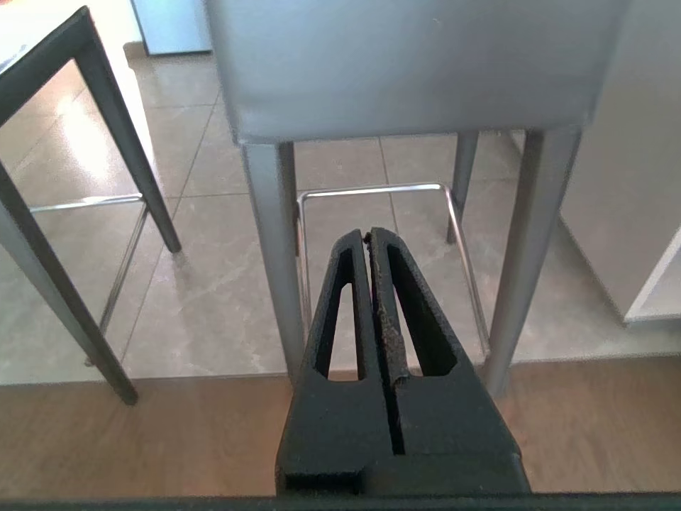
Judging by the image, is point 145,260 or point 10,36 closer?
point 10,36

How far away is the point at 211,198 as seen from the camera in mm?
1278

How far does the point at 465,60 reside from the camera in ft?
1.359

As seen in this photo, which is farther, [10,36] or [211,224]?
[211,224]

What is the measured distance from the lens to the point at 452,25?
1.287 feet

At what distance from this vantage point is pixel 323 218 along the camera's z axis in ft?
3.898

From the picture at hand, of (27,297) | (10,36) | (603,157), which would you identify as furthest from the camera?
(27,297)

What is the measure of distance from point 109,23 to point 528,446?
9.119 ft

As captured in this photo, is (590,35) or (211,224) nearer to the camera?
(590,35)

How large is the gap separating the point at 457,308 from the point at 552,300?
198 mm

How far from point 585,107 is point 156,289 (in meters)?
0.912

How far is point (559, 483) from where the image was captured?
2.328 feet

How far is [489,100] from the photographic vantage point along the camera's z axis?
44.2 cm

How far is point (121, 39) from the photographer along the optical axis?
2256 mm

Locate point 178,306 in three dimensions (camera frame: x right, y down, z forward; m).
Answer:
(-0.357, 0.114, 0.997)

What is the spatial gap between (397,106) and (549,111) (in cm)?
15.1

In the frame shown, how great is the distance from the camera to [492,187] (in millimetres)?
1243

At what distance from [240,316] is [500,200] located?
0.728 metres

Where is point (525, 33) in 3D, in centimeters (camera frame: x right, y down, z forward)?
(16.2, -19.5, 39.9)

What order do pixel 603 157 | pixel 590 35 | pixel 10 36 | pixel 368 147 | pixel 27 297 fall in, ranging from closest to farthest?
pixel 590 35 < pixel 10 36 < pixel 603 157 < pixel 27 297 < pixel 368 147

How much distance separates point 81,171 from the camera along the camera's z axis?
1.409m

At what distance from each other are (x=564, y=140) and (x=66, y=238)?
119.0cm

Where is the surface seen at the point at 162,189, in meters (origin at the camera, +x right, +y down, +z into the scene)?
(-0.521, -0.193, 1.321)
